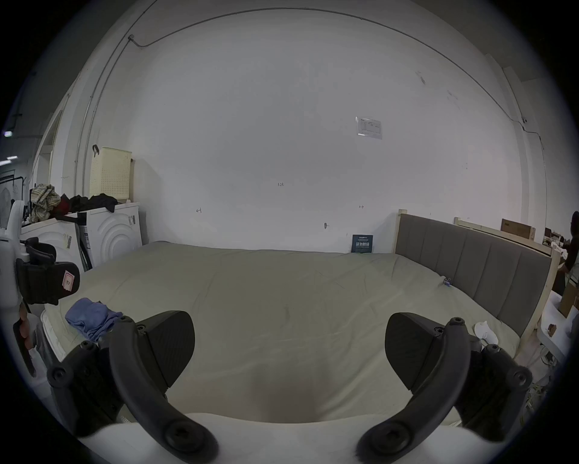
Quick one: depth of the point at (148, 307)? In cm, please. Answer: 43.1
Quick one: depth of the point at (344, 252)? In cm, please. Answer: 127.6
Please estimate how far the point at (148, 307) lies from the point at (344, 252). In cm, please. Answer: 125.5
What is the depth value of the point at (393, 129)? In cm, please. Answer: 107.7
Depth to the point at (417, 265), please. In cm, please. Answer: 81.3
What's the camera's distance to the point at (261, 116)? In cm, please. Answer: 108.5
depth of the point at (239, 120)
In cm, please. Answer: 109.1
